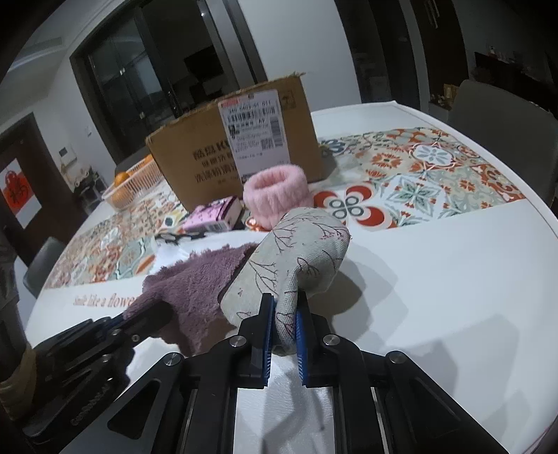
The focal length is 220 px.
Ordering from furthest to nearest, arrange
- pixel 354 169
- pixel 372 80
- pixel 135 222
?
pixel 372 80 > pixel 135 222 > pixel 354 169

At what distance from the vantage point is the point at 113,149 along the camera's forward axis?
1.53 meters

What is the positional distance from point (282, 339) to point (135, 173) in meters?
0.62

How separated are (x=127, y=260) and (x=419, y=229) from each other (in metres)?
0.44

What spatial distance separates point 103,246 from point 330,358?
58.6cm

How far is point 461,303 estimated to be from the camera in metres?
0.12

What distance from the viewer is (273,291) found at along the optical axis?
4.68 inches

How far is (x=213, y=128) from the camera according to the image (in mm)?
251

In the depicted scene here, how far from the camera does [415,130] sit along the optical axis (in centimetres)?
36.9

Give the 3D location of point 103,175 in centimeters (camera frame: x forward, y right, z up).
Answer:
(165.2, -179.9, 56.9)

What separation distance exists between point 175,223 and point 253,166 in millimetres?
176

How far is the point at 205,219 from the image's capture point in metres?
0.26

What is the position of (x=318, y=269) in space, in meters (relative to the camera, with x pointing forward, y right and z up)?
(0.111, 0.021, -0.022)

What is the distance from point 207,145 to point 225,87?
11.962 feet

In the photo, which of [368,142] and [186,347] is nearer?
[186,347]

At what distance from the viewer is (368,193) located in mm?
254

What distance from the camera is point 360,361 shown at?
0.06 m

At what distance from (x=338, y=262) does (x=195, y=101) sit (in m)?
4.08

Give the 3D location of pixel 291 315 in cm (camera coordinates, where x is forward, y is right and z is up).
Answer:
(9.7, 0.6, -4.2)

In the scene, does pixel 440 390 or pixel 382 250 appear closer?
pixel 440 390

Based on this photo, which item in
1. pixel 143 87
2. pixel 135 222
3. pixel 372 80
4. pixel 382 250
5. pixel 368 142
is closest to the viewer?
pixel 382 250

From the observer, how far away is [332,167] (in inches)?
12.79

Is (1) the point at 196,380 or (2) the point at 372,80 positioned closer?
(1) the point at 196,380
